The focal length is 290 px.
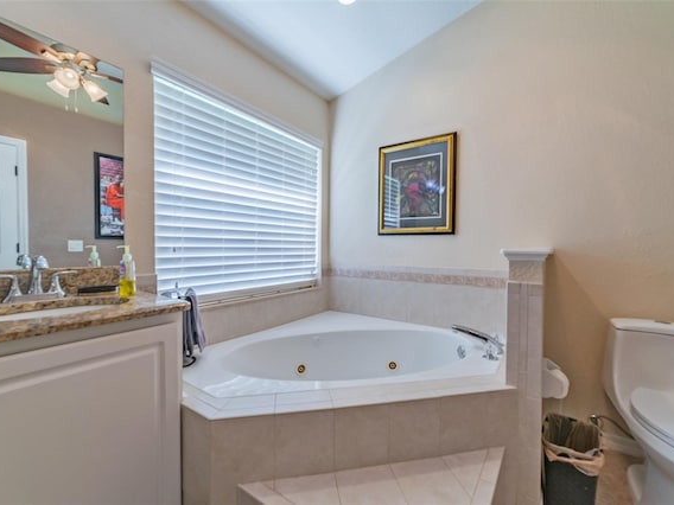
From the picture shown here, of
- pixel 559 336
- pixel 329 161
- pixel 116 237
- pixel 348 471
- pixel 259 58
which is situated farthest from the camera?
pixel 329 161

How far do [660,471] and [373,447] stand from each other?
1280 mm

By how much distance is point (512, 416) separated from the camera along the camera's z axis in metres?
1.29

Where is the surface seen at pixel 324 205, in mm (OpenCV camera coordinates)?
(-111, -450, 2774)

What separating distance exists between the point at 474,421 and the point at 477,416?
26 mm

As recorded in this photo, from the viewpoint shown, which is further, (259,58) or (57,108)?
(259,58)

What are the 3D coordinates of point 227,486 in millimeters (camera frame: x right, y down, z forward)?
(-404, 870, 1087)

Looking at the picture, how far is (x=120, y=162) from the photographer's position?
4.80 ft

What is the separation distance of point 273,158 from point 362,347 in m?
1.62

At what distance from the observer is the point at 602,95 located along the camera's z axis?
5.30 feet

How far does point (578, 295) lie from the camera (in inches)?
66.6

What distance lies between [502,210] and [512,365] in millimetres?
1059

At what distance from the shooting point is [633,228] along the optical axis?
155cm

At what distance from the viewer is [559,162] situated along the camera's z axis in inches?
68.2

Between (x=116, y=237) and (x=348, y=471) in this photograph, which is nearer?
(x=348, y=471)

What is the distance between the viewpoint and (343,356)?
2.17 m

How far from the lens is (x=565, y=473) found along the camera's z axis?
129 centimetres

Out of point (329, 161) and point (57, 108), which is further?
point (329, 161)

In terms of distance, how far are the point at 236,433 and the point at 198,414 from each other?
0.17 m

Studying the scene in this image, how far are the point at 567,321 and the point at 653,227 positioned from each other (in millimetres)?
677

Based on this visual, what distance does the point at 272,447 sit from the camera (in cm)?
111

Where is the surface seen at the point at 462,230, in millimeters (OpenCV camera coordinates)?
(924, -161, 2080)

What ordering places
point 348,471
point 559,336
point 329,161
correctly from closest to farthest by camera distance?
point 348,471, point 559,336, point 329,161
